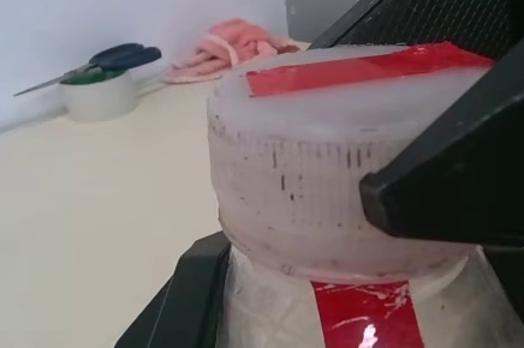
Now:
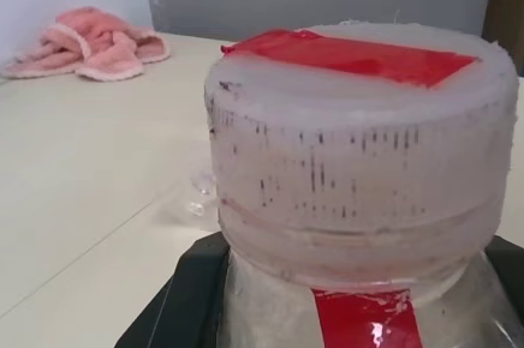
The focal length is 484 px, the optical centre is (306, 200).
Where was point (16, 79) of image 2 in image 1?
[173, 84]
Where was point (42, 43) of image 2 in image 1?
[197, 52]
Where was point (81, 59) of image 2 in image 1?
[229, 66]
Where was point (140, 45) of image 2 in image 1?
[280, 53]
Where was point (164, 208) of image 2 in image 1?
hidden
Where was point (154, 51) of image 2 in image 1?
hidden
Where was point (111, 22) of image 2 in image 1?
[256, 32]
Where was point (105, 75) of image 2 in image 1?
hidden
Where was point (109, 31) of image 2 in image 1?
[254, 41]
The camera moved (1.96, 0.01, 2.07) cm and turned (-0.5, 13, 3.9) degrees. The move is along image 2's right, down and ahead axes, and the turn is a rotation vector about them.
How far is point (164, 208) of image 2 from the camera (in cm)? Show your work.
In image 1: hidden, so can't triangulate
Depth by eye ≈ 36.3 cm
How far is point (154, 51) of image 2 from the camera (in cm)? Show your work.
In image 1: hidden, so can't triangulate
Depth by eye ≈ 72.9 cm
